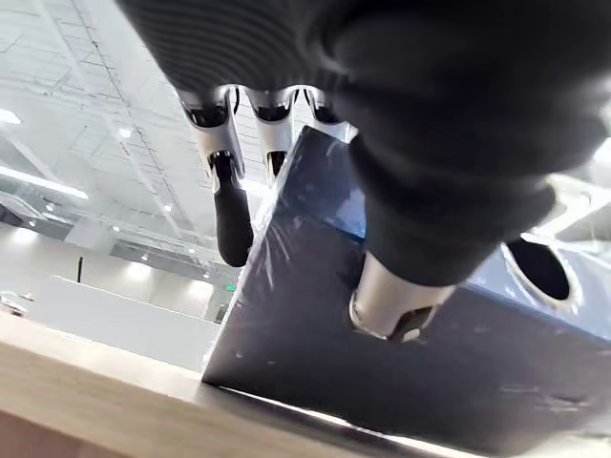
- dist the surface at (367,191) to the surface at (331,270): 1.3 in
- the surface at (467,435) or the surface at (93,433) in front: the surface at (93,433)
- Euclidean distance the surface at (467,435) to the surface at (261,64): 6.9 in
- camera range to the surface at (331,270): 3.4 in
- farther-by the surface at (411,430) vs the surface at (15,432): 3.2 in
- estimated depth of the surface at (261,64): 2.5 in
